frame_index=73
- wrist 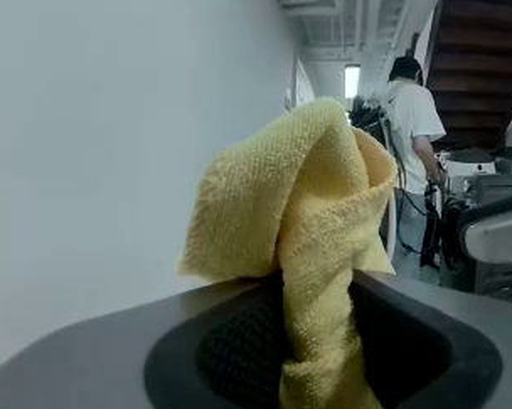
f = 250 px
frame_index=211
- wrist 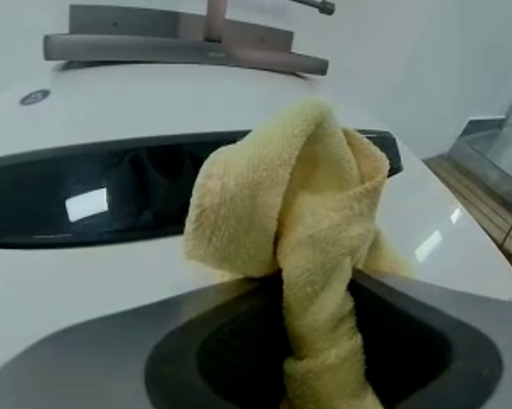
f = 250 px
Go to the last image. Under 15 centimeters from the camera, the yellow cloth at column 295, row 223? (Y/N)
Y
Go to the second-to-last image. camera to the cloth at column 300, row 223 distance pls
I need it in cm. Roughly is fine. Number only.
9
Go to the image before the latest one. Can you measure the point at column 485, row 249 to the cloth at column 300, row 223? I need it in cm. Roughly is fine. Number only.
12
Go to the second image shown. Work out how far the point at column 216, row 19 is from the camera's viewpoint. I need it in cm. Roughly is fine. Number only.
20
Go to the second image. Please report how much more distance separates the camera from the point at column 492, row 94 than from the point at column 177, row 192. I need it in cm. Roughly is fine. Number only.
67
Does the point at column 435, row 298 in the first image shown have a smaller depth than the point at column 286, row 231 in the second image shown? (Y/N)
Y
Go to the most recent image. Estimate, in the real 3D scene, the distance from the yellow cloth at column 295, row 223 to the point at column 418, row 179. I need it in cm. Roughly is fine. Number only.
19
